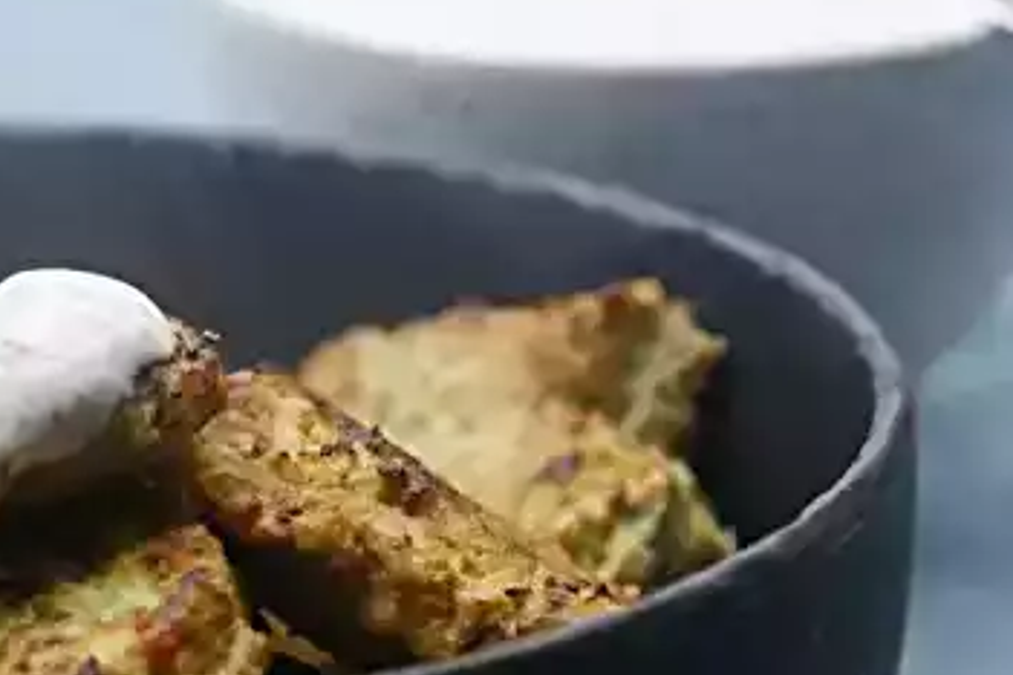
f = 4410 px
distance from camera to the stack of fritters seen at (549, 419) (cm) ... 56.4
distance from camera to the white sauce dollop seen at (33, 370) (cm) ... 47.4
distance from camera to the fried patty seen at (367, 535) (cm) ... 48.7
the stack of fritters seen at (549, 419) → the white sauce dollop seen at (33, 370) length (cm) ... 10.9
